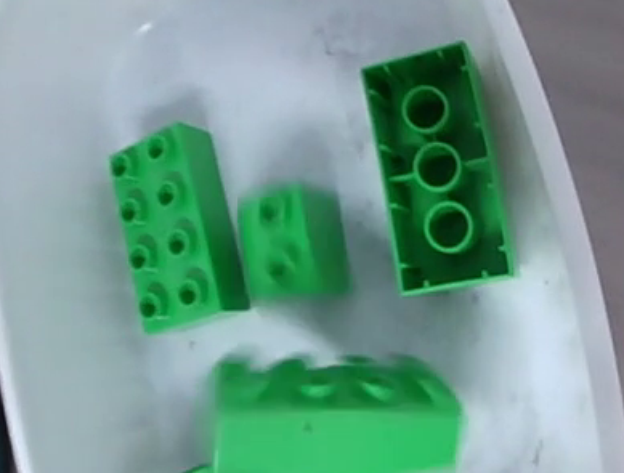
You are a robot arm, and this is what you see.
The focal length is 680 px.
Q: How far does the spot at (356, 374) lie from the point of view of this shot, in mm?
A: 170 mm
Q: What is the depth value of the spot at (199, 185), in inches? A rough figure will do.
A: 8 in
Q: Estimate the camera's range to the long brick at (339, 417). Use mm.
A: 160 mm
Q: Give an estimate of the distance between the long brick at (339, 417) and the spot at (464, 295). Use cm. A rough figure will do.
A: 5 cm
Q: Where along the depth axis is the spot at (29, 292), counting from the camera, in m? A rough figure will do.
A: 0.19 m
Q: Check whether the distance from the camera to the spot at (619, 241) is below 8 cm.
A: No
